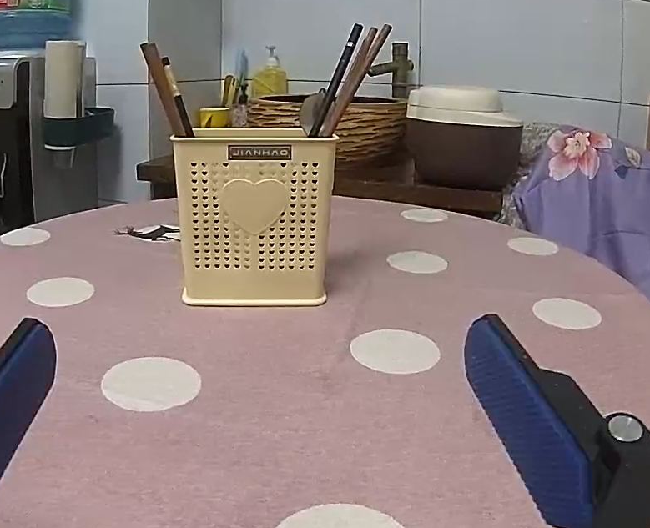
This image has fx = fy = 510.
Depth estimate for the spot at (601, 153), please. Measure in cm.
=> 86.0 cm
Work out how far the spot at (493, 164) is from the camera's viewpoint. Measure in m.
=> 0.920 m
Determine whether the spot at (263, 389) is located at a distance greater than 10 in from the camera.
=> yep
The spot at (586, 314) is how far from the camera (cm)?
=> 45.9 cm
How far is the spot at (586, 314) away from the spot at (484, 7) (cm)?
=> 108.3 cm
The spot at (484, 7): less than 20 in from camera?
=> nope
